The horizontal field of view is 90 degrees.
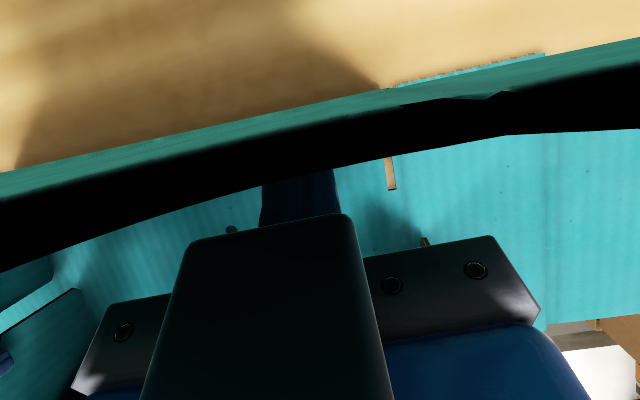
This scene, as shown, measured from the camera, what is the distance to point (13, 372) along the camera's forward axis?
185 millimetres

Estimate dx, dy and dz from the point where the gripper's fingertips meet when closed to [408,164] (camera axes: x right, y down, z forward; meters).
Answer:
(0.059, 0.002, 0.023)

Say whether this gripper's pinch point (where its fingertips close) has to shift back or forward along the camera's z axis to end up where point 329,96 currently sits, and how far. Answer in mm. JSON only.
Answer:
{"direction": "forward", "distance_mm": 19}

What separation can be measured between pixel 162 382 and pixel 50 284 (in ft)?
0.872

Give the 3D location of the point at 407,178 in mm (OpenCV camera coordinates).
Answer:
(50, -12, 183)

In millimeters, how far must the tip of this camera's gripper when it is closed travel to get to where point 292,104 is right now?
40

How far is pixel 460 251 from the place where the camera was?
0.234ft

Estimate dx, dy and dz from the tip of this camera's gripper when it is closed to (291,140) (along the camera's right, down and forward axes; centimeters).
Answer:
(0.5, 1.4, -11.4)

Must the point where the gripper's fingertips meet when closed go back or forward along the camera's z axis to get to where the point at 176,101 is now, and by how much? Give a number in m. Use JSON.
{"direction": "forward", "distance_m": 0.029}

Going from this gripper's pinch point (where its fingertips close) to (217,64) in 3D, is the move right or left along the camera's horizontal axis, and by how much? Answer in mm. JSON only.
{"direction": "left", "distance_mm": 48}

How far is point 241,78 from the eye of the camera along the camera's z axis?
17.8 centimetres

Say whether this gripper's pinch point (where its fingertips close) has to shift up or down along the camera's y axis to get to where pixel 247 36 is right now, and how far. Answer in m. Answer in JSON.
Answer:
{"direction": "up", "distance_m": 0.066}

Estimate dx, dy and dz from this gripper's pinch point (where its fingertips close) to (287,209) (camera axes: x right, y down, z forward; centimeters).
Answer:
(-0.2, 2.5, -5.0)

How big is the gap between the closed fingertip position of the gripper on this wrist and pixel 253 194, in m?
0.053

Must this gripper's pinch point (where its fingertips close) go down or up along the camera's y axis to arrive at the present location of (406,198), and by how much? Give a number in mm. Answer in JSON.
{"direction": "down", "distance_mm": 21}

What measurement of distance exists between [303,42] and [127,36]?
0.325 ft

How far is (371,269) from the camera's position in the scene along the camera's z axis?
7.2 cm

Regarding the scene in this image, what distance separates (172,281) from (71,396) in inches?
4.21

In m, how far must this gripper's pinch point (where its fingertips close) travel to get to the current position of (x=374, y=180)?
0.051

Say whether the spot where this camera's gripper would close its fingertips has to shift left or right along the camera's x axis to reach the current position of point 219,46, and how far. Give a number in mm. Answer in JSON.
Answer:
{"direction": "left", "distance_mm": 46}
